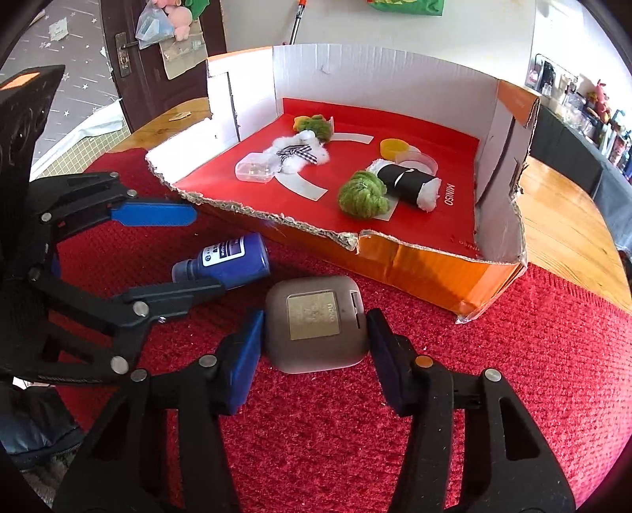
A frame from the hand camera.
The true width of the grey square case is 4.6 cm.
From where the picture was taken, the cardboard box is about 9.4 cm away.
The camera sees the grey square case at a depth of 10.5 cm.
